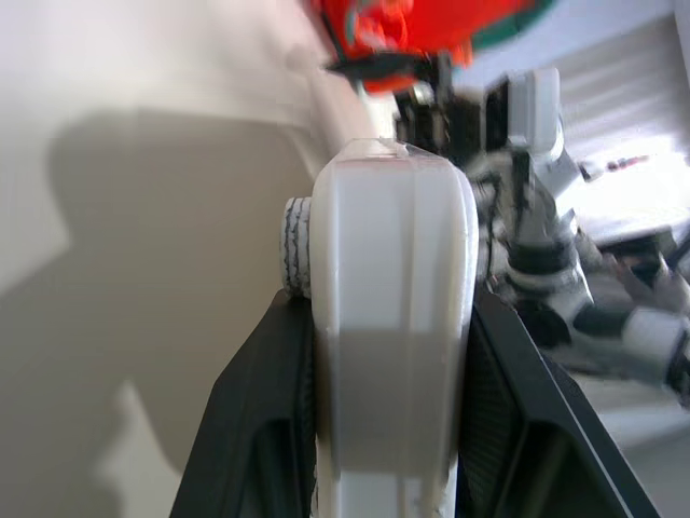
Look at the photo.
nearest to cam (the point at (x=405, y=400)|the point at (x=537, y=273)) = the point at (x=405, y=400)
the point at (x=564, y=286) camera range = 395 mm
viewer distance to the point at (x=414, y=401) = 69 mm
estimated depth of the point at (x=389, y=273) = 65 mm
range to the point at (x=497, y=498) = 62 mm
